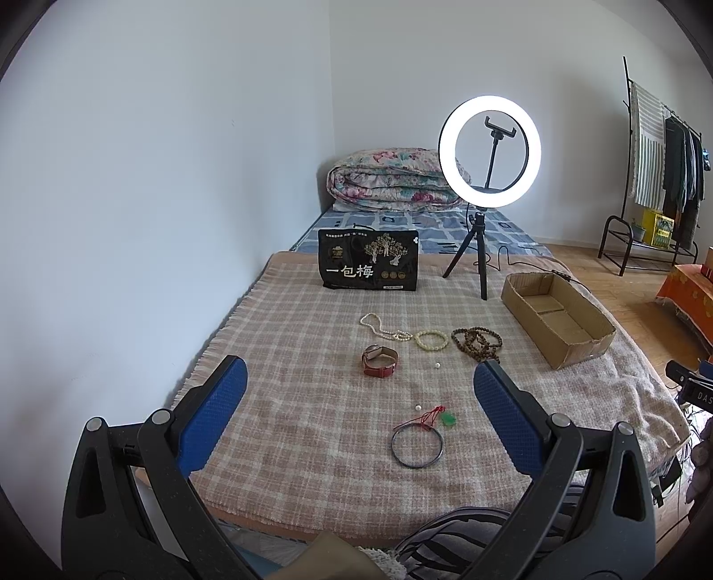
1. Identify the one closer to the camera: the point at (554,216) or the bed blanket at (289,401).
the bed blanket at (289,401)
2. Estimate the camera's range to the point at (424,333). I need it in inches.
20.1in
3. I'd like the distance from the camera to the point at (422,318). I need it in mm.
555mm
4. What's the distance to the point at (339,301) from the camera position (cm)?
62.4cm
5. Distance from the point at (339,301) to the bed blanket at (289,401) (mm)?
285mm
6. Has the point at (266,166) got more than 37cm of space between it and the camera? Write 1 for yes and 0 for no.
1
